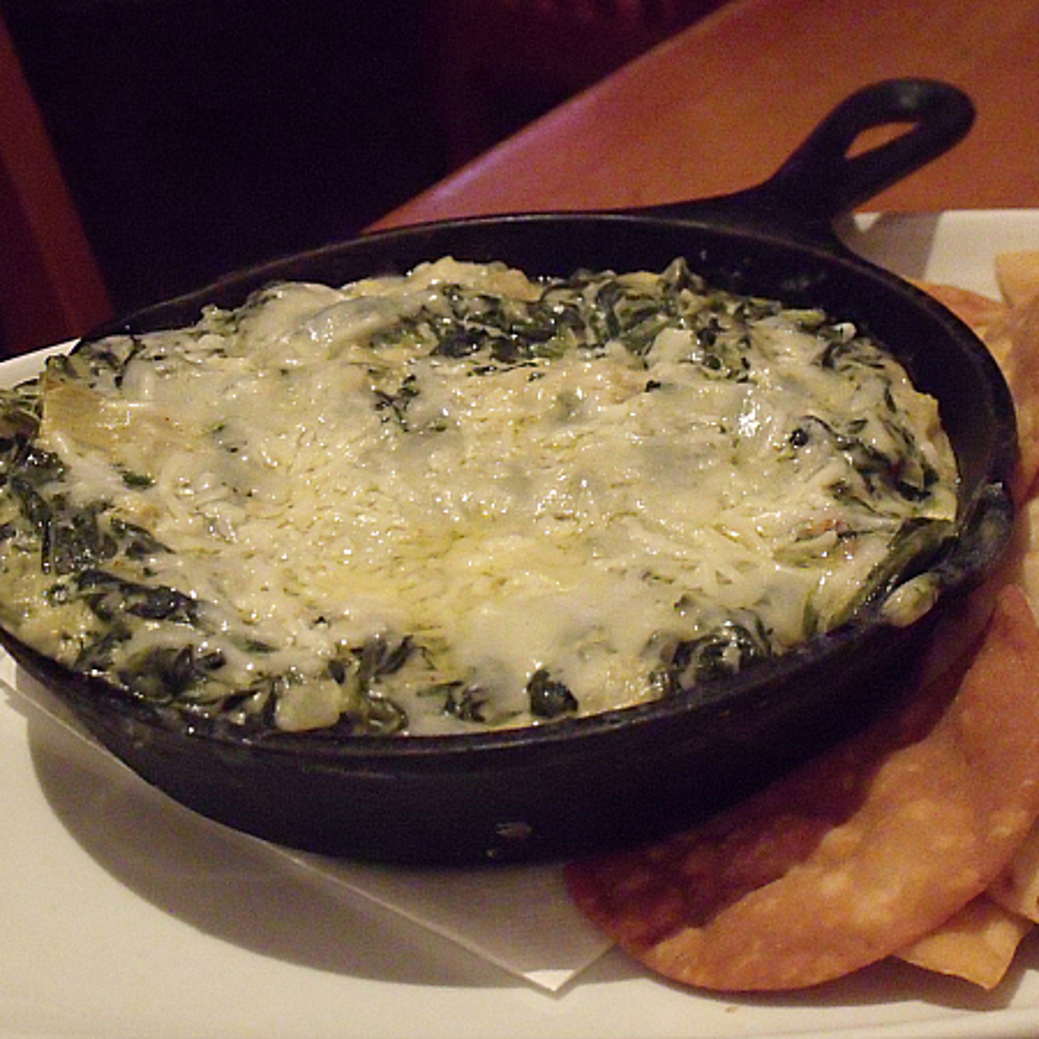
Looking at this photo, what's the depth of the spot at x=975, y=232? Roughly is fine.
17 in
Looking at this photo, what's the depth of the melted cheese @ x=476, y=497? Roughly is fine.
12 in
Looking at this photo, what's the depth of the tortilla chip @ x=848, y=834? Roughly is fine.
11 in
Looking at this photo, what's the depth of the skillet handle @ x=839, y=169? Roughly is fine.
16 in
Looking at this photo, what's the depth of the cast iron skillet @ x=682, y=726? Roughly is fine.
10 in
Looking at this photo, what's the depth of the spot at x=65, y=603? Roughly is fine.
11 in
